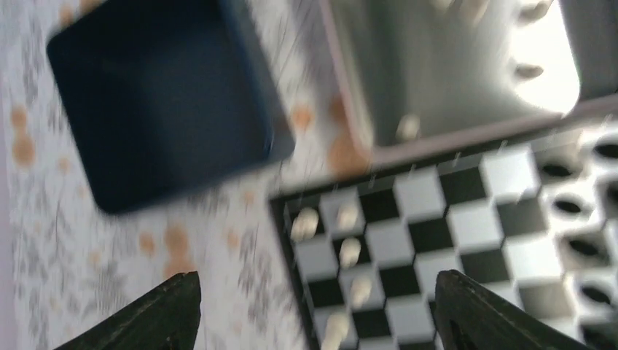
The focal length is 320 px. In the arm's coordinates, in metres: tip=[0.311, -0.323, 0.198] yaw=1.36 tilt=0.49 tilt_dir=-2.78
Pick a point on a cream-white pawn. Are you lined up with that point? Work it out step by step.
Cream-white pawn: at (350, 244)
Spot straight below the gripper: (374, 209)
Gap right in the picture ≈ -0.019 m
Gap up in the picture ≈ -0.030 m
Picture right, in the arm's axes = (cos(yaw), sin(yaw)) = (cos(1.36), sin(1.36)) = (0.209, 0.978)
Picture up, in the arm's axes = (-sin(yaw), cos(yaw)) = (-0.978, 0.209)
Move = gap right × picture right + gap up × picture up = -0.019 × (0.209, 0.978) + (-0.030) × (-0.978, 0.209) = (0.025, -0.025) m
Target = tip + move = (0.311, -0.323) + (0.025, -0.025) = (0.336, -0.348) m
Distance to move = √(0.025² + (-0.025)²) = 0.035 m
Lined up (within 0.02 m)? 0.035 ≥ 0.02, so no
